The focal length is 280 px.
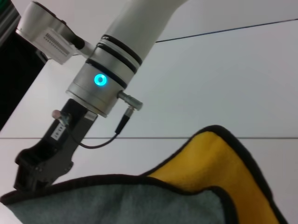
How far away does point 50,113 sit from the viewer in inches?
34.30

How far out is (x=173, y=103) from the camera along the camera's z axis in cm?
71.3

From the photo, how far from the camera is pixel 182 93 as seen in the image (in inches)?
28.54

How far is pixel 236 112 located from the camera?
0.63 meters

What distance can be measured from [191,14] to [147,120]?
34.1 cm

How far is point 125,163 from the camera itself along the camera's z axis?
25.63 inches

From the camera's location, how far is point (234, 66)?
0.72m

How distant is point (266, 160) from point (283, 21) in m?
0.41

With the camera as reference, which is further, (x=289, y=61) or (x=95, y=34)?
(x=95, y=34)

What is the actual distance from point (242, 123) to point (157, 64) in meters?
0.33

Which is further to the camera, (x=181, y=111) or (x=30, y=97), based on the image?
(x=30, y=97)

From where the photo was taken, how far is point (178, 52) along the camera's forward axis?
830 millimetres

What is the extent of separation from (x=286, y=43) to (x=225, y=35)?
0.16 m

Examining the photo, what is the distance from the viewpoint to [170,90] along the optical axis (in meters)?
0.75

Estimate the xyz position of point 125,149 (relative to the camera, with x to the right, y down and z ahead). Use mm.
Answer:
(-48, 87, 676)

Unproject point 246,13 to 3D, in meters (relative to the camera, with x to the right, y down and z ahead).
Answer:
(0.271, -0.266, 0.767)

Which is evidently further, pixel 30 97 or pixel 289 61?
pixel 30 97

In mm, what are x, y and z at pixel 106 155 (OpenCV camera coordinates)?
(-94, 101, 685)

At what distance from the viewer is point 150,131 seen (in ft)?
2.24

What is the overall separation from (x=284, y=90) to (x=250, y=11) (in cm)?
26.2

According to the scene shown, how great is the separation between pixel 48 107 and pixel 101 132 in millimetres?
251
